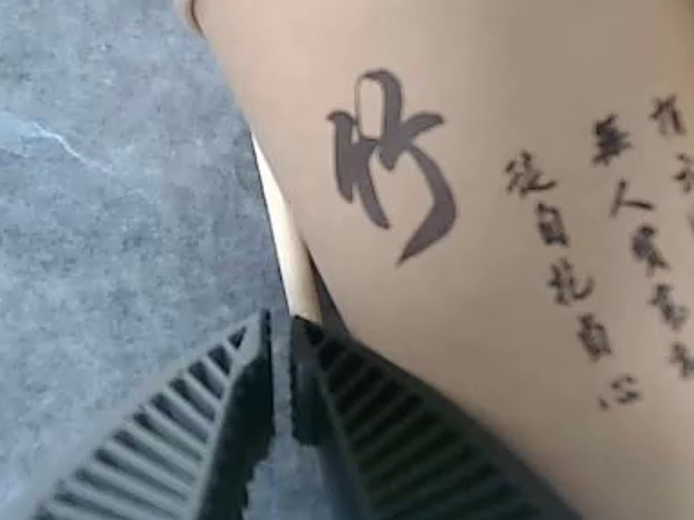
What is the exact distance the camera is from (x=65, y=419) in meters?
0.149

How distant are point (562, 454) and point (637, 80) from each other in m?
0.044

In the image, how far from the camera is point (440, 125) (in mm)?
92

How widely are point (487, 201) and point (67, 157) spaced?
0.098m

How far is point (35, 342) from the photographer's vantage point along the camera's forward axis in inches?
5.97

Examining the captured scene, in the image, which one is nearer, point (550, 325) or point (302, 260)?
point (550, 325)

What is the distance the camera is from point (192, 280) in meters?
0.155

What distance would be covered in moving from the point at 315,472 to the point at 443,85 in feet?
0.275

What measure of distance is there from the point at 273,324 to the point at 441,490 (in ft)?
0.233

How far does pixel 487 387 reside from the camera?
99 millimetres

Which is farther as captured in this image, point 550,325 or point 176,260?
point 176,260

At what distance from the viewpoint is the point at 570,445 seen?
98 millimetres

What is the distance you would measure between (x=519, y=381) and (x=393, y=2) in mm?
46

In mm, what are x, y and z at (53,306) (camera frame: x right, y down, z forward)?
(-55, 9, 153)

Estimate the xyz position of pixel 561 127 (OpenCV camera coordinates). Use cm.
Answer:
(2.4, -1.5, 9.0)

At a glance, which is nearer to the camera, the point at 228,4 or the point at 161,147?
the point at 228,4

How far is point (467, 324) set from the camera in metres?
0.098

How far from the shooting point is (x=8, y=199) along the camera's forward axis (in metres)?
0.157

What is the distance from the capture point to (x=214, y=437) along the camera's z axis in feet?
0.327

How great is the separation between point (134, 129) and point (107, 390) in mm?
51

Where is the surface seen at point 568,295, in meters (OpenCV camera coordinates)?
(0.025, 0.004, 0.093)
